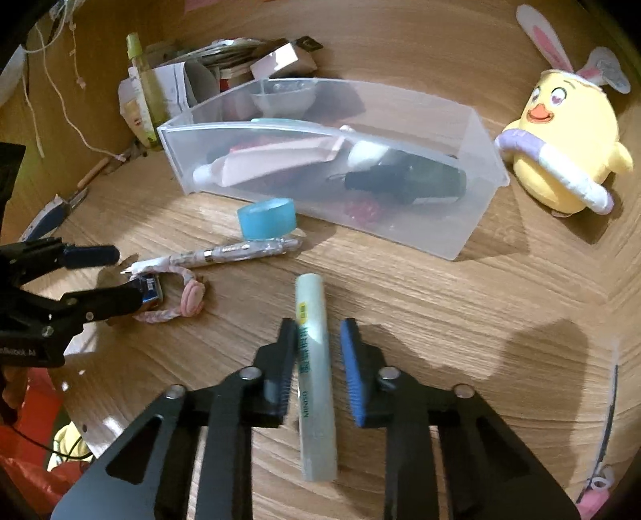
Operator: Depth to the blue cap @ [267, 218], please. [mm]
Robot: 150 mm
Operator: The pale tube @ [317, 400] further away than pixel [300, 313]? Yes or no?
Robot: no
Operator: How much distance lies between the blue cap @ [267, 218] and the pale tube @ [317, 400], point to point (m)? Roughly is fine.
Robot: 0.11 m
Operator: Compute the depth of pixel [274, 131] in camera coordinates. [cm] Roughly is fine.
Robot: 13 cm
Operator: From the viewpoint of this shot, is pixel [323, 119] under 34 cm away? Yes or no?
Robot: yes
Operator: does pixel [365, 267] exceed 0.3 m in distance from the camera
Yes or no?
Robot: no
